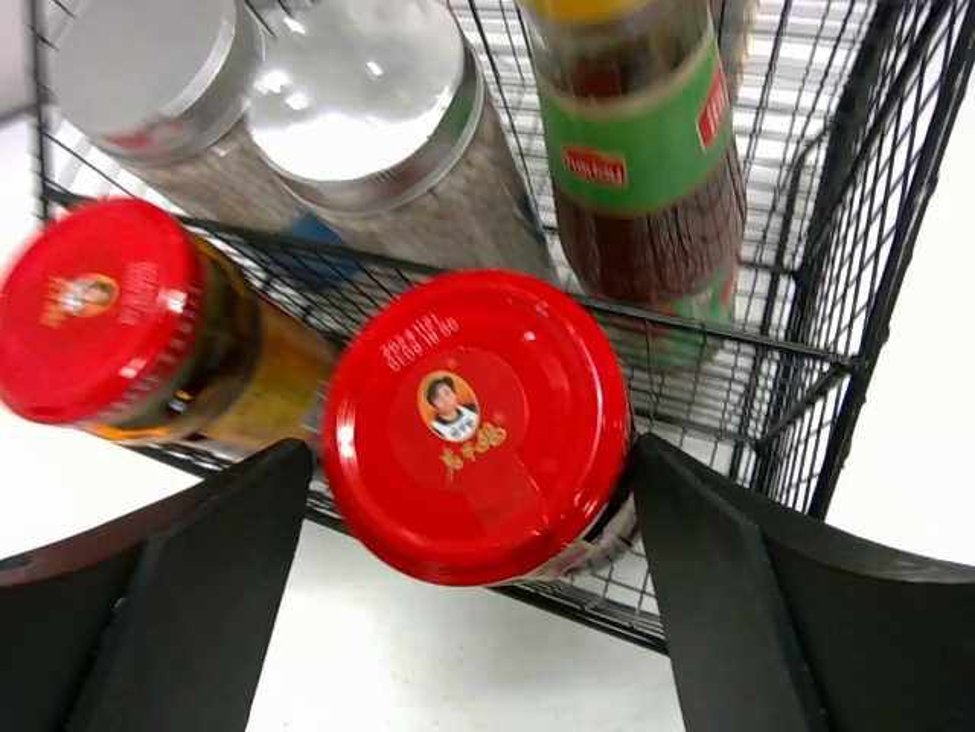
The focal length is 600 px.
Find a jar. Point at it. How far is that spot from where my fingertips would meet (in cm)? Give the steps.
Where the fingertips would meet: at (469, 448), depth: about 14.9 cm
Jar: at (137, 336), depth: about 15.0 cm
Ahead = object depth - fingertip depth = 15.0 - 14.9 = 0.1 cm
Right of the fingertips: about -8.3 cm
Down from the fingertips: about -2.8 cm
Total distance = sqrt(ahead^2 + right^2 + down^2) = sqrt(0.1^2 + (-8.3)^2 + (-2.8)^2) = 8.8 cm
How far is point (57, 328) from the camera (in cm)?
15.5
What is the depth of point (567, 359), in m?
0.114
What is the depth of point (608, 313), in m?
0.145
